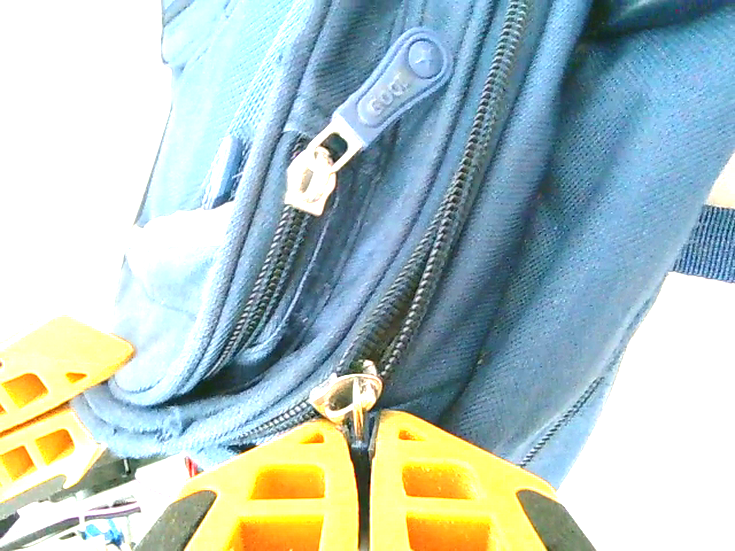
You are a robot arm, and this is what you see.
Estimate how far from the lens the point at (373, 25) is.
9.3 centimeters.
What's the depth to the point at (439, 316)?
9.0 centimeters.
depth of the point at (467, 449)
7.4 centimeters.
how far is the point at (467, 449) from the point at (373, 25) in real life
8.4 centimeters.
